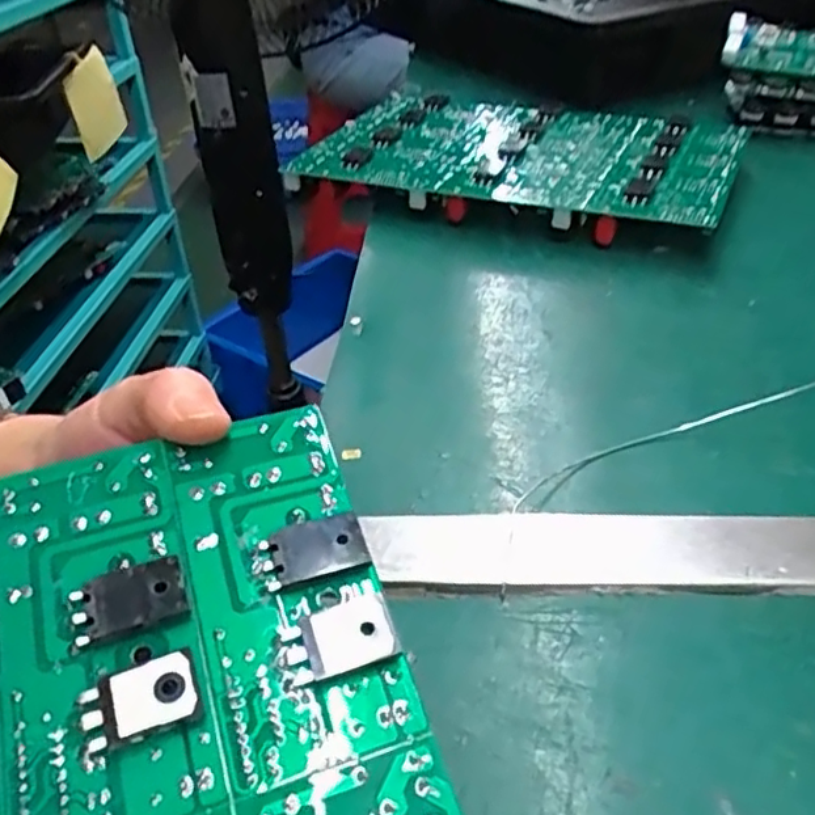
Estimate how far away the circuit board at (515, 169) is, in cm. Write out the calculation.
Opposite edges: (324, 138), (735, 184)
Actual size ≈ 29.1 cm
Apparent size = √((735 - 324)² + (184 - 138)²) = 414 px
Focal length ≈ 780 px
Distance = focal length × actual size / apparent size = 780 × 29.1 / 414 = 54.8 cm
